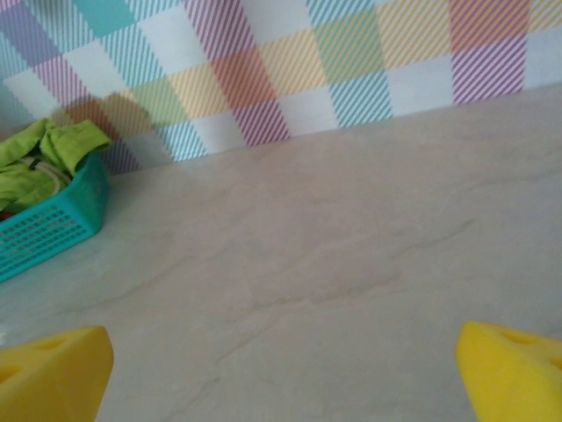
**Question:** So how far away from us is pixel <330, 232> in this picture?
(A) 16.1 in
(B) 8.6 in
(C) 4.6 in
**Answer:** (A)

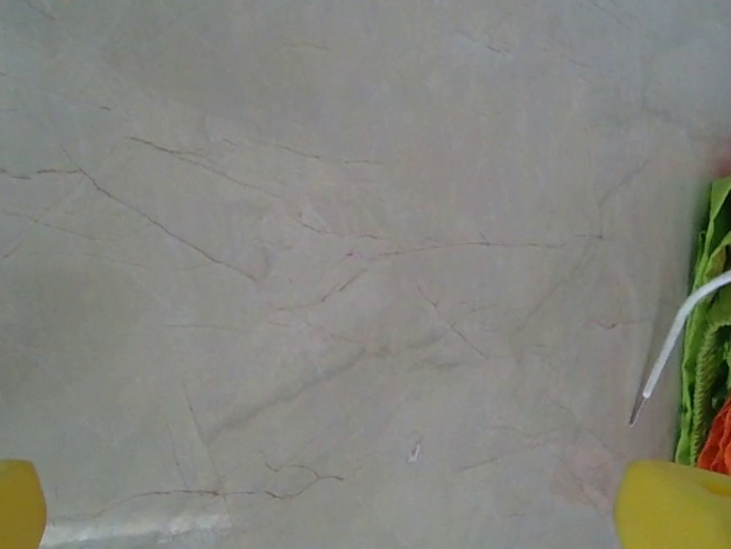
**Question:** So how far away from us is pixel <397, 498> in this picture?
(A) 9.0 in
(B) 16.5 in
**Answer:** (A)

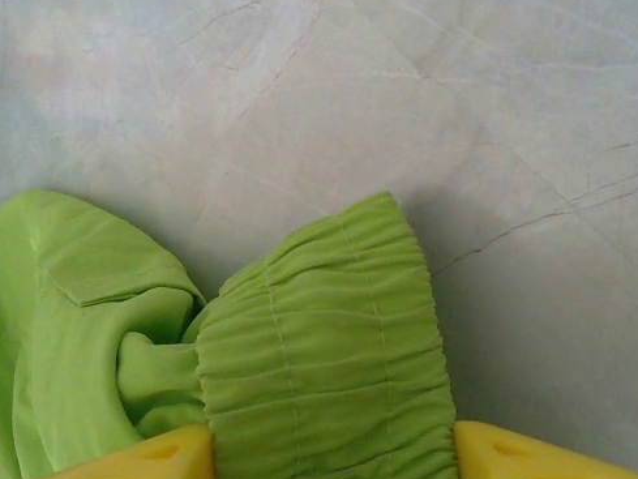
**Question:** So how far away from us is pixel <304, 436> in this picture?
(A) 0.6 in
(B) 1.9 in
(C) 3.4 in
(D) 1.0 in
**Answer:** (C)

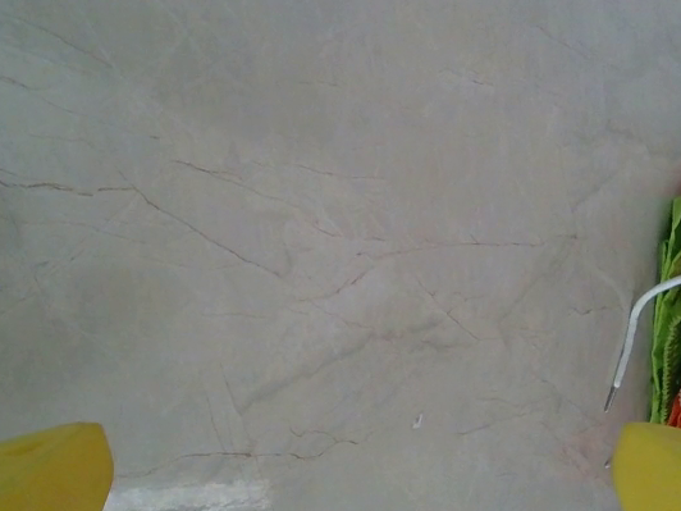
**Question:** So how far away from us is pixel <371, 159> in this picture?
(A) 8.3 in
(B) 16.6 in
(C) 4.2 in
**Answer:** (A)

